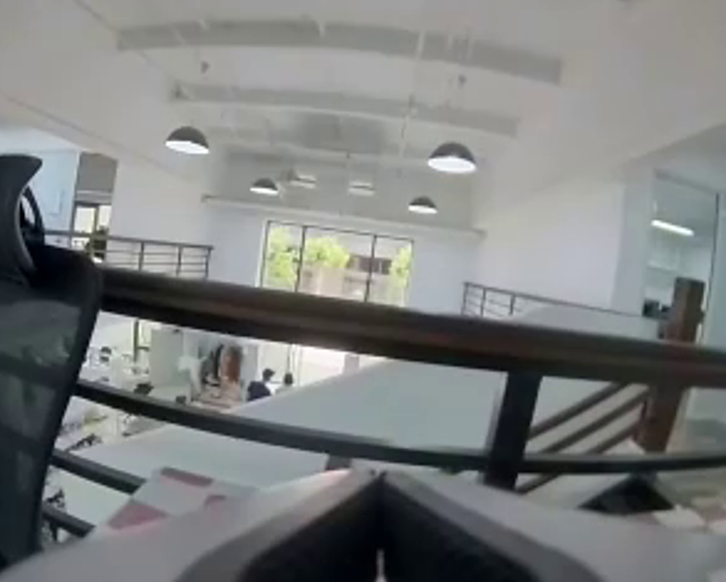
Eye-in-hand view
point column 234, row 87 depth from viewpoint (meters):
4.97
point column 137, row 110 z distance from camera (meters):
4.38
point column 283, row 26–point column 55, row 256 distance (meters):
4.43
